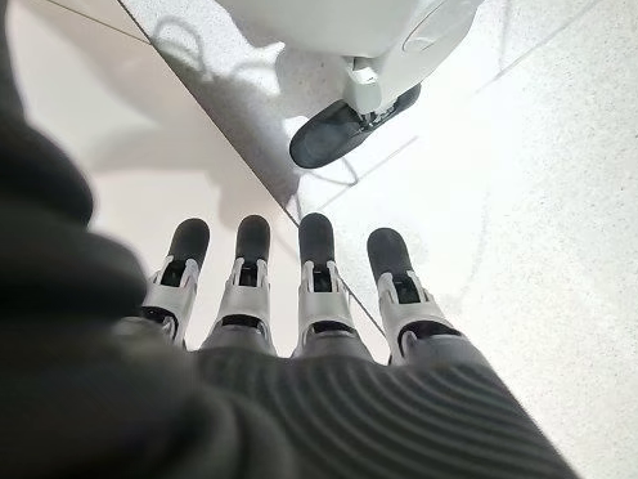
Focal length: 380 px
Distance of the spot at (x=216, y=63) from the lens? around 511 mm
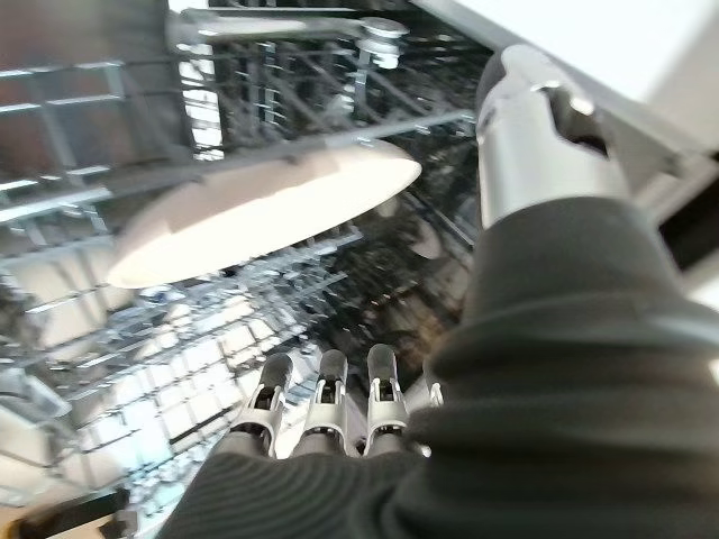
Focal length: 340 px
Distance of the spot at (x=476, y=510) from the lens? around 47 mm
